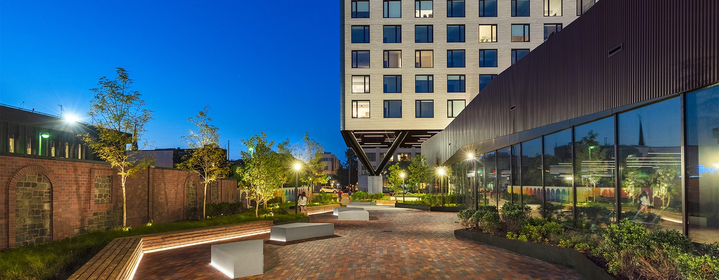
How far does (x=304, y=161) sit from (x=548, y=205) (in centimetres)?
3612

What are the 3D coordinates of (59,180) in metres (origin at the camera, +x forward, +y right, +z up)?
(11.94, -8.99, -1.20)

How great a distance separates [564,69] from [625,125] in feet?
11.2

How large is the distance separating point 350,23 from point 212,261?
99.1 ft

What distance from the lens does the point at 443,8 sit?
36.8 m

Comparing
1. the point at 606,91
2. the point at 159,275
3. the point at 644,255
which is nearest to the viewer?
the point at 644,255

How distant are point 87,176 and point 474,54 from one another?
32.0m

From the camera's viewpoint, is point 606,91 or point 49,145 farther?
point 49,145

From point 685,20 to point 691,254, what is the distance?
486cm

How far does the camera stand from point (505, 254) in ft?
39.2

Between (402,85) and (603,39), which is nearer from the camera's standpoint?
(603,39)

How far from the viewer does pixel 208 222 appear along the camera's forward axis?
16.7 m

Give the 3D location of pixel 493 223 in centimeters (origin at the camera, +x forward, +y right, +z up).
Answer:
(1384, 467, -289)

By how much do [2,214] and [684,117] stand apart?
16054 mm

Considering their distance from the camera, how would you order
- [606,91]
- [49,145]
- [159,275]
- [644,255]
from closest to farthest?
[644,255]
[159,275]
[606,91]
[49,145]

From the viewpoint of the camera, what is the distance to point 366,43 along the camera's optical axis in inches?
1453

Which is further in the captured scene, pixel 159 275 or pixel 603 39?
pixel 603 39

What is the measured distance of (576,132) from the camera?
1278 centimetres

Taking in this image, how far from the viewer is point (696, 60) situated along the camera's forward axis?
7.98m

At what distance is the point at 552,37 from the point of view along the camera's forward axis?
14414 millimetres

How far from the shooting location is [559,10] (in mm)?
36469

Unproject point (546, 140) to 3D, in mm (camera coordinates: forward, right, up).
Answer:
(14680, 6890, -22)

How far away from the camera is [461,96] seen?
3659 centimetres
